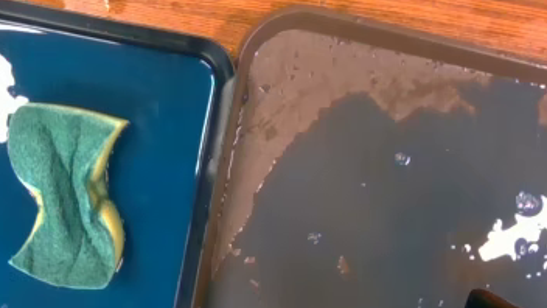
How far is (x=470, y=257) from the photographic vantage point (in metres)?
0.40

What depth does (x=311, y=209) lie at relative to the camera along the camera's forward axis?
1.205 feet

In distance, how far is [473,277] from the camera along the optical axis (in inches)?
15.63

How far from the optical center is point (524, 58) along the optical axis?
1.290 ft

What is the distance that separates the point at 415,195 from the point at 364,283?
0.244ft

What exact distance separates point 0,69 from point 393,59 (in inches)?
10.71

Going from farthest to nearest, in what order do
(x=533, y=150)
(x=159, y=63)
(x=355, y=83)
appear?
1. (x=533, y=150)
2. (x=355, y=83)
3. (x=159, y=63)

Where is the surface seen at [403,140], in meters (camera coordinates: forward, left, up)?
(0.377, -0.092, 0.010)

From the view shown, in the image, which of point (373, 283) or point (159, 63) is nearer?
point (159, 63)

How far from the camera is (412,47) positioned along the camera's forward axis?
1.227 feet

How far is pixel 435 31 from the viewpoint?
0.38 m

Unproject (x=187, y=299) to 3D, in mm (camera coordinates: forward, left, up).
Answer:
(347, 60, -100)

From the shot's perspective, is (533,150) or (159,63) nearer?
(159,63)

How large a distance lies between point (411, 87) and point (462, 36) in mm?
54

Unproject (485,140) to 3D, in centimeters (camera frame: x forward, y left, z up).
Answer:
(39.0, -15.3, 1.0)

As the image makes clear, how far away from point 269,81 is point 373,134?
84mm

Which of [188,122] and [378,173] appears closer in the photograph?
[188,122]

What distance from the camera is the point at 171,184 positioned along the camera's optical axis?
344mm

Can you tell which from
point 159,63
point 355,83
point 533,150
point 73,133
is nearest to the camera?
point 73,133

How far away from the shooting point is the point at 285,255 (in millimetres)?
366

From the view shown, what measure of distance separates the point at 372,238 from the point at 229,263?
0.10m

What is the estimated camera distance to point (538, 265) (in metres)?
0.41

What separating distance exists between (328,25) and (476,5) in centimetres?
11.2
